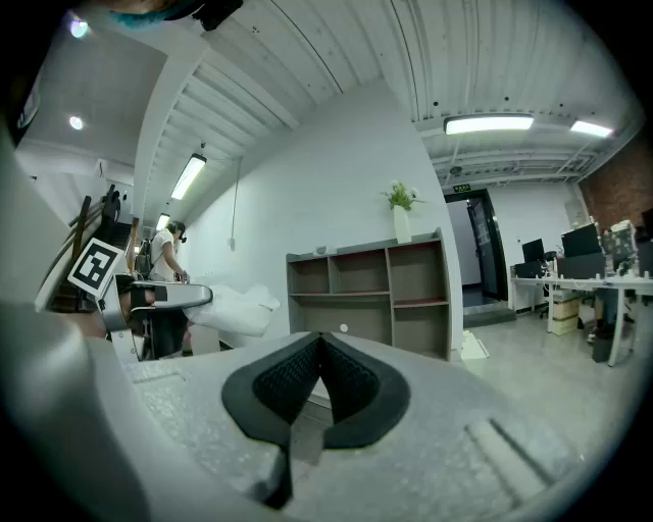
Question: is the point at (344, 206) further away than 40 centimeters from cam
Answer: yes

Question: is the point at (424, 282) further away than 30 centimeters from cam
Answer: yes

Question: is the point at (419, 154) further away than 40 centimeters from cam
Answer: yes

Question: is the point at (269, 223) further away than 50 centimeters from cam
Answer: yes

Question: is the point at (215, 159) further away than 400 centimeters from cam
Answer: no

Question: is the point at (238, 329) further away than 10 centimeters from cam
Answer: yes

